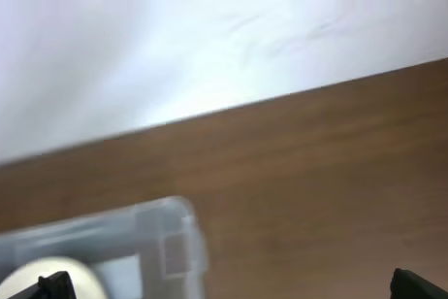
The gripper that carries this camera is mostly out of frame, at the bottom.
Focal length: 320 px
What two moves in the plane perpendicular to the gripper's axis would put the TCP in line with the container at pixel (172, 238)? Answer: 9.1 cm to the left / 24.7 cm down.
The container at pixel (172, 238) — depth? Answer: Approx. 52.8 cm.
